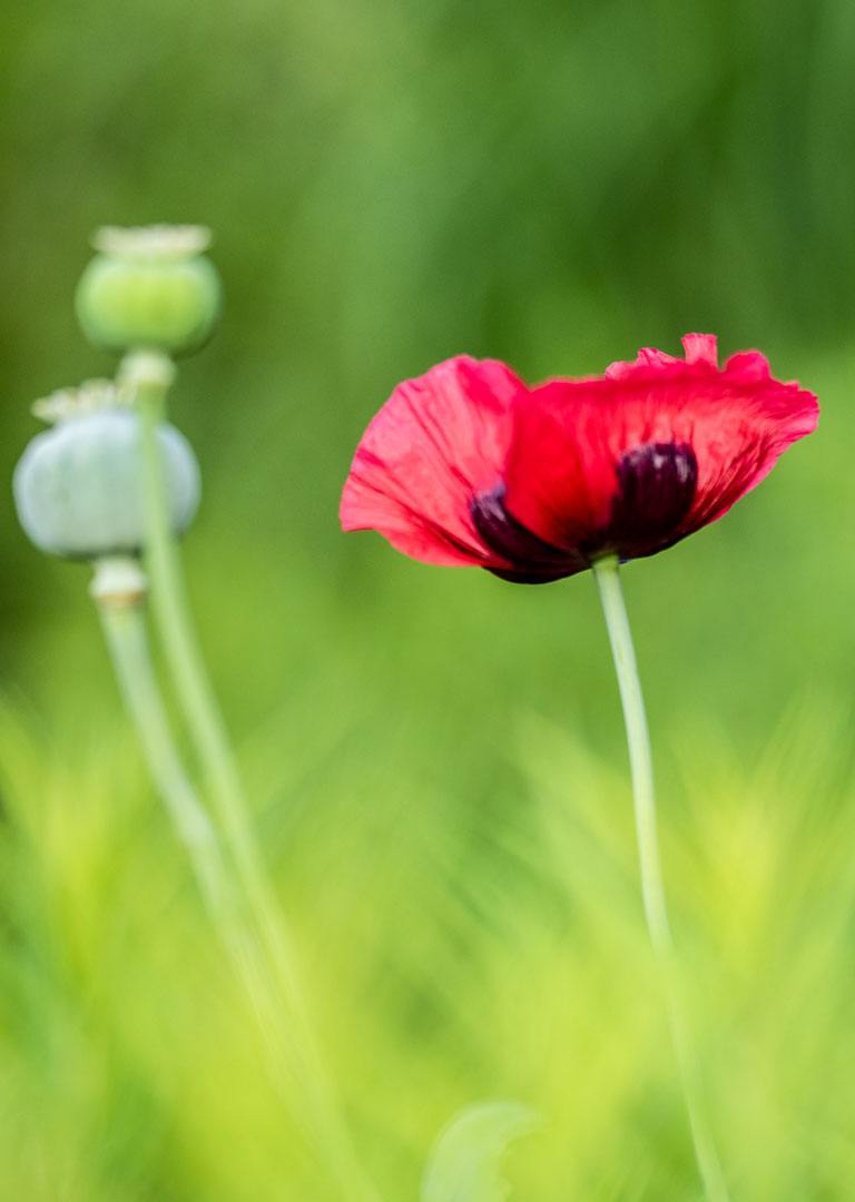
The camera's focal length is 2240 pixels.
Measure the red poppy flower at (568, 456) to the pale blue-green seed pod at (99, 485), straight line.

roughly 11.4 cm

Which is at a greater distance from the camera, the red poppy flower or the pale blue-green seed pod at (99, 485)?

That would be the pale blue-green seed pod.

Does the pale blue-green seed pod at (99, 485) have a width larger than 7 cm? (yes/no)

No.

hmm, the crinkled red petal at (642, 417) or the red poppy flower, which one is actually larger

The red poppy flower is larger.

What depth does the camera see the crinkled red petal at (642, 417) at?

About 40.4 cm.

